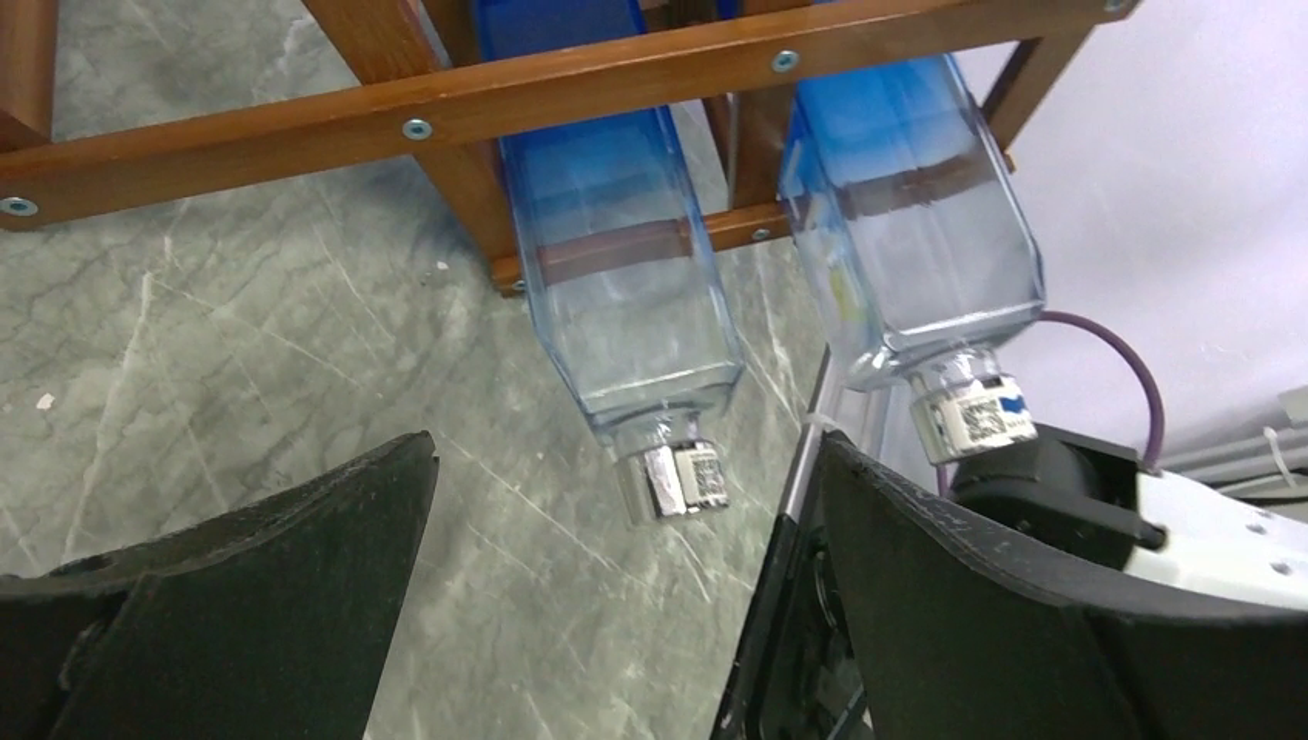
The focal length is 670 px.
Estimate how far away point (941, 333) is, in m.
0.20
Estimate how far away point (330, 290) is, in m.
0.24
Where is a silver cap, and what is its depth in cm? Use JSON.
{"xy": [674, 484], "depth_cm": 19.9}
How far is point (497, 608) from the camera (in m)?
0.23
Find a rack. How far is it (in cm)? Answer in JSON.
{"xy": [429, 111], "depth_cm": 17.5}
